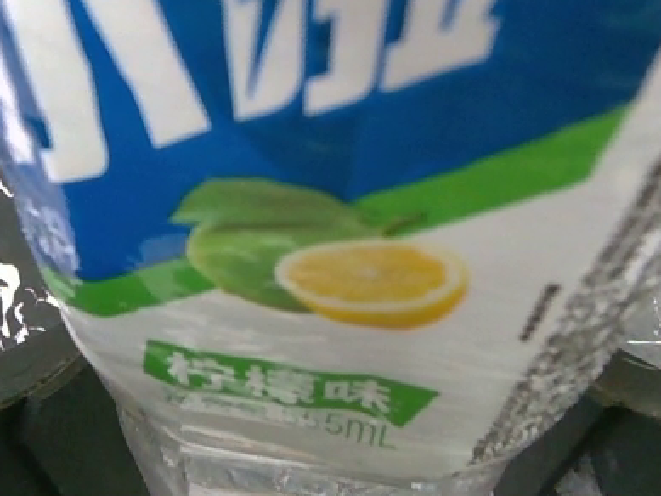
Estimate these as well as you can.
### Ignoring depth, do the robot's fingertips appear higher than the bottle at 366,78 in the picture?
no

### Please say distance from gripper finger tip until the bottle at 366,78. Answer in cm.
10.4 cm

